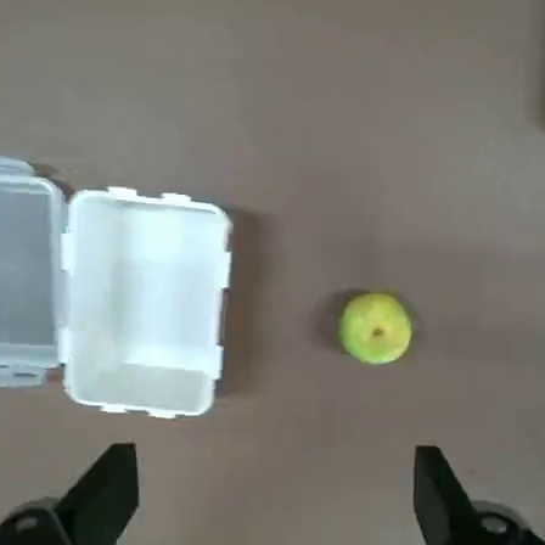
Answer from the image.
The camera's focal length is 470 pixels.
Q1. In a 180-degree rotated copy of this photo, is the gripper to the left of the green apple?
A1. no

Q2. I want a half-size crop that excludes the green apple. Which half do I discard, left or right?
A2. right

